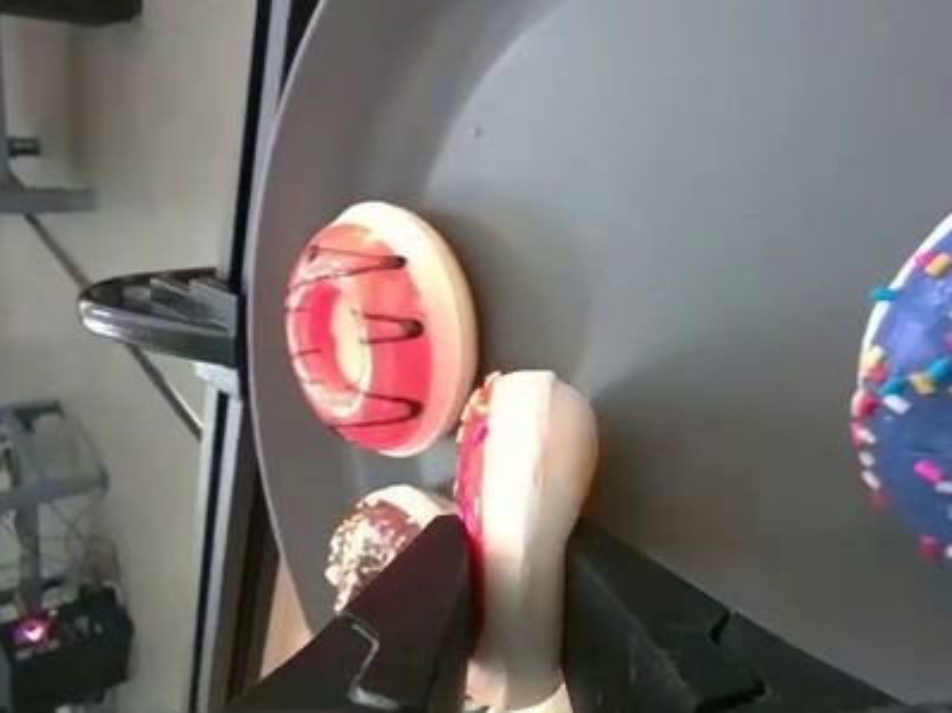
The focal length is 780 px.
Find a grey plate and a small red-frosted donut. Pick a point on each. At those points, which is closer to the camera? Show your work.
Grey plate: at (685, 163), depth ~ 10.7 cm
Small red-frosted donut: at (378, 299), depth ~ 14.2 cm
Comparison: 10.7 < 14.2
Closer to the camera: grey plate
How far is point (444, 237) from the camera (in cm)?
14.7
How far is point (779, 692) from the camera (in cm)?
6.0
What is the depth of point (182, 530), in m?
2.773
